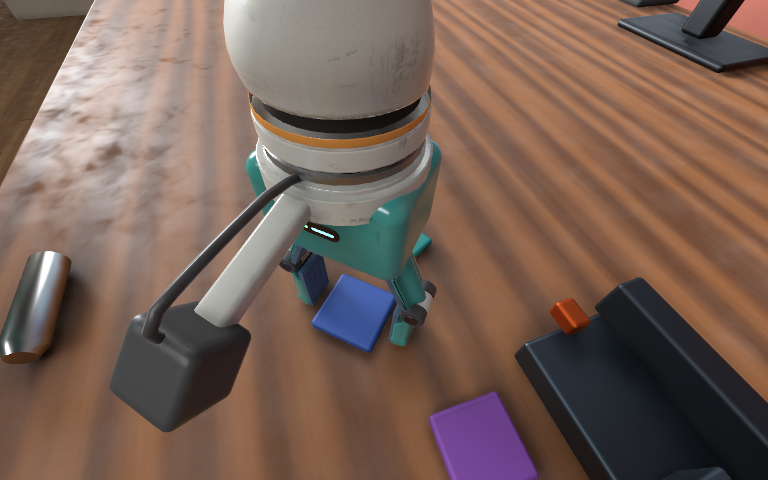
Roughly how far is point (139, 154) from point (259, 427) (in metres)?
0.319

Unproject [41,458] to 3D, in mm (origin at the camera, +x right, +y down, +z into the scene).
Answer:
(-192, 123, 183)

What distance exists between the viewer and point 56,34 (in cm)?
237.0

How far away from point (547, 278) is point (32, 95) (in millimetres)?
2781

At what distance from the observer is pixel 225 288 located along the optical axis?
99 mm

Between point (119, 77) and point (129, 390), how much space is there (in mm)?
547

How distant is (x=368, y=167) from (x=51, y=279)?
27.1cm

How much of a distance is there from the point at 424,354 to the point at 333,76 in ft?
0.643

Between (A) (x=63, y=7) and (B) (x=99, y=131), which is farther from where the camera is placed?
(A) (x=63, y=7)

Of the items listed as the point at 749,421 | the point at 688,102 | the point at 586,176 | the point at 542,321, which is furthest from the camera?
the point at 688,102

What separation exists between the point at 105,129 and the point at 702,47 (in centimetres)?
91.2

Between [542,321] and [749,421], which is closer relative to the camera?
[749,421]

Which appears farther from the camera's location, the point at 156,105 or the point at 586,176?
the point at 156,105

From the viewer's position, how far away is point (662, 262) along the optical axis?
11.22 inches

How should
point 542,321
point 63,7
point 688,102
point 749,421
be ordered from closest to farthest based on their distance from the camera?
point 749,421 < point 542,321 < point 688,102 < point 63,7

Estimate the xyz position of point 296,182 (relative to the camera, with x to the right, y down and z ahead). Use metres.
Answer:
(-0.029, -0.019, 0.108)

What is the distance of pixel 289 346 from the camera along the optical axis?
0.228m

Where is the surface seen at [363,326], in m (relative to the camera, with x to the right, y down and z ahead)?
(-0.014, 0.061, 0.230)

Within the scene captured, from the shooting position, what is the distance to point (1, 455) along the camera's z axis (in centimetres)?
18.3

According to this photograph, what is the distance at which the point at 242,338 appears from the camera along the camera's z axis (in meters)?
0.095

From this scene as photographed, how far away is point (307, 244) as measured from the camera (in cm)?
15.1

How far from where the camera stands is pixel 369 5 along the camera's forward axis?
2.57 inches

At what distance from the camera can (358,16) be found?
66mm
